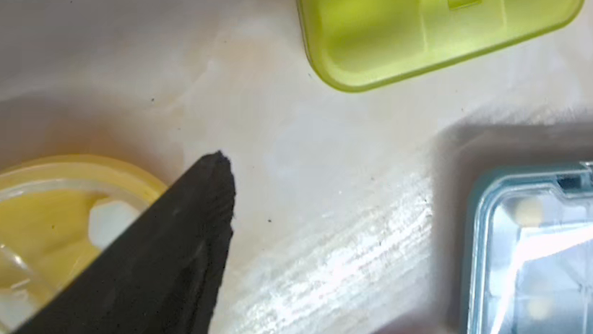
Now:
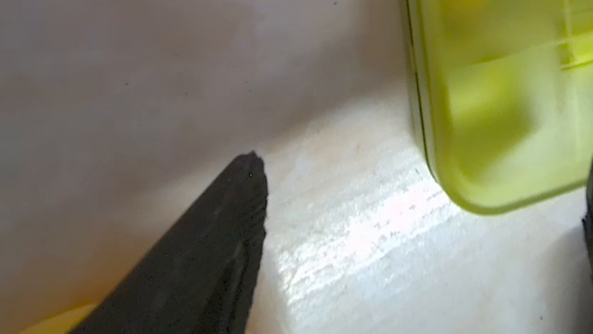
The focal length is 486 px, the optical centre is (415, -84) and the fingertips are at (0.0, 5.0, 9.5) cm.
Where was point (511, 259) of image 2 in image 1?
[379, 134]
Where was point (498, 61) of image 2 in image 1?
out of view
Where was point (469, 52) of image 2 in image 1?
out of view
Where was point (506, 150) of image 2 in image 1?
[366, 43]
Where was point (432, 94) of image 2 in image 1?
[306, 4]
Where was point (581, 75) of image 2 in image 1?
out of view
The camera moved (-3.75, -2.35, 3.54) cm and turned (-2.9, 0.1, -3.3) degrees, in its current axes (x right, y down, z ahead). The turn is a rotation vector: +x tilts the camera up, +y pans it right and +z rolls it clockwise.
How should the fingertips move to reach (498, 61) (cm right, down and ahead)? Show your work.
Same point in image 1: out of view, so can't triangulate
Depth by eye ≈ 11.1 cm
Right of the camera ≈ 1.9 cm
Down from the camera ≈ 3.1 cm
Offset = (right, down, depth) - fingertips = (1.9, 3.1, 11.1) - (0.0, 5.0, 9.5) = (1.9, -1.9, 1.6) cm
Would closing now pinch that exact spot? no
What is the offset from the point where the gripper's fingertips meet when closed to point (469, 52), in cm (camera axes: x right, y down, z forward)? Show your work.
Same point in image 1: out of view, so can't triangulate
Depth by eye ≈ 10.9 cm
Right of the camera ≈ 1.2 cm
Down from the camera ≈ 2.8 cm
Offset = (right, down, depth) - fingertips = (1.2, 2.8, 10.9) - (0.0, 5.0, 9.5) = (1.2, -2.2, 1.4) cm
Would closing now pinch that exact spot? no
